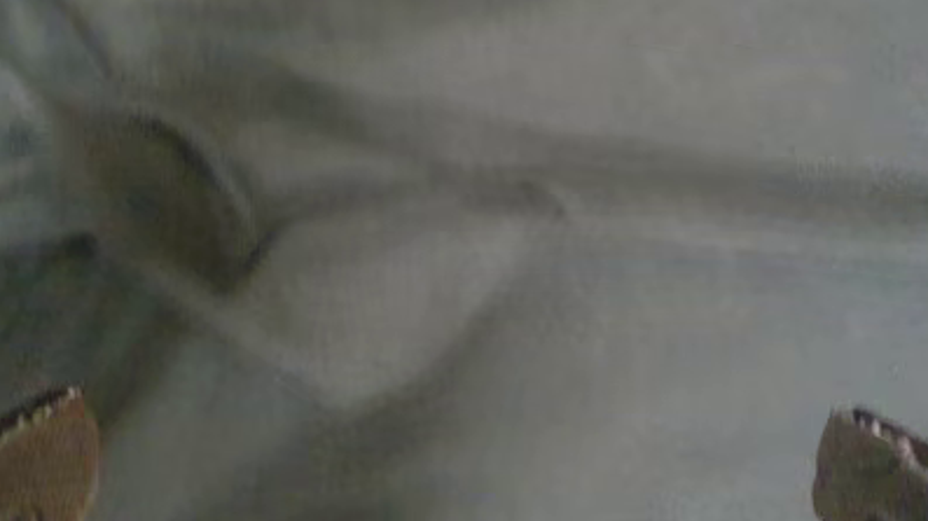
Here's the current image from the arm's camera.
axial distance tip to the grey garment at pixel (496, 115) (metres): 0.135
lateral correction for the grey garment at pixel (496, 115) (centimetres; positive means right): +1.1
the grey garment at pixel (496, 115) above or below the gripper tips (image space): above
